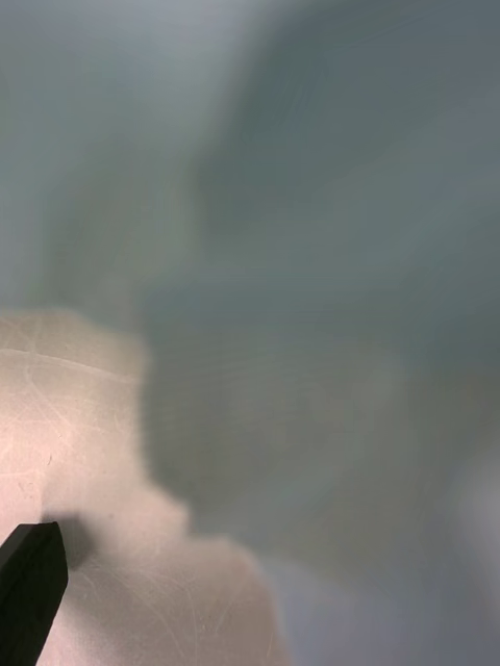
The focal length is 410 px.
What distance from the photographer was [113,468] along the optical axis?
4.11 inches

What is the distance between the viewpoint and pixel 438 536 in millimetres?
106

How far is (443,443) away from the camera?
10.3 cm

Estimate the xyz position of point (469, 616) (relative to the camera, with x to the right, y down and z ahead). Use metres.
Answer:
(0.060, 0.077, 0.109)

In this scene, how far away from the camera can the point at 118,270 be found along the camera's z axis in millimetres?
97

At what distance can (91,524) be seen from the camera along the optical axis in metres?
0.11

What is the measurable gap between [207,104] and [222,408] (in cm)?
7.2

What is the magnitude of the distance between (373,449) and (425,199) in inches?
2.45

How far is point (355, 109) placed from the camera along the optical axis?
0.306ft

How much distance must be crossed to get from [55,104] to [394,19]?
0.08m

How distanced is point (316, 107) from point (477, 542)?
117 millimetres

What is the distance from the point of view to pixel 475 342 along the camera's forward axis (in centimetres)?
10.0

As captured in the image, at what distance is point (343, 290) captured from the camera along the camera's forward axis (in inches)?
3.87

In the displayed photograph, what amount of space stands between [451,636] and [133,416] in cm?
10.4

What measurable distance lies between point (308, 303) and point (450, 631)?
9.8 centimetres

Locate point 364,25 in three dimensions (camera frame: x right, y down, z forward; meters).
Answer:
(0.026, -0.070, 0.091)

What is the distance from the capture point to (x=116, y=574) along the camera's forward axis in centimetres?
10.8

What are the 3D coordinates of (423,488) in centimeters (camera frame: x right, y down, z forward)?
(4.5, 4.0, 10.4)
